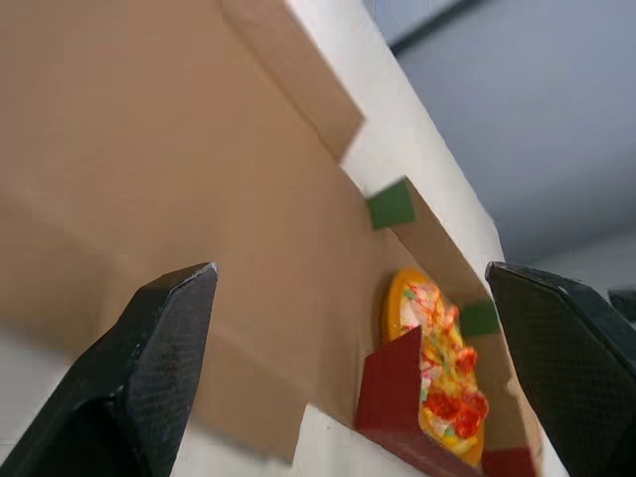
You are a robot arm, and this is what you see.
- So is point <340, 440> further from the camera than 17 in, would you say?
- nope
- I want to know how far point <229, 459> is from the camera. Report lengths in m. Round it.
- 0.16 m
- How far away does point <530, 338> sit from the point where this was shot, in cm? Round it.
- 8 cm
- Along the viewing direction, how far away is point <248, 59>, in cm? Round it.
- 29 cm
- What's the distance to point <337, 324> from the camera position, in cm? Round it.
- 26 cm
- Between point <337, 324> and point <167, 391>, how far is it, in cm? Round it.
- 20 cm
